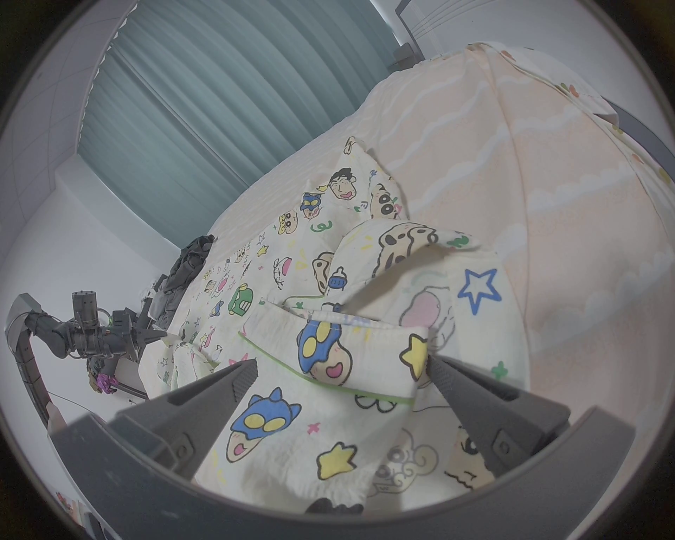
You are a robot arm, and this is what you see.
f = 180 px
Tell me the distance between the surface at (258,351) and the surface at (487,160).

23.6 centimeters

Tell me the distance between the surface at (380,140) and the surface at (193,358).

43.9 centimeters

Tell me the distance between the surface at (255,194) and the surface at (227,157).

95.7 centimeters

Camera-wise, the surface at (255,194) or the surface at (258,351), which is closer?

the surface at (258,351)

From where this photo was taken, how far away is the surface at (487,160)?

10.0 centimeters

Which is closer to where the photo was taken from, the surface at (227,157) or the surface at (193,358)?

the surface at (193,358)

Which one is closer up, the surface at (458,251) or the surface at (380,140)?

the surface at (458,251)

